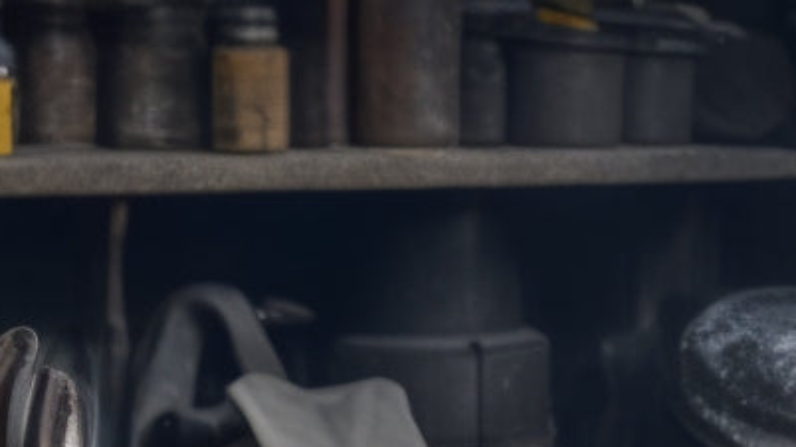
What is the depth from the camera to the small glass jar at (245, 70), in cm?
543.8
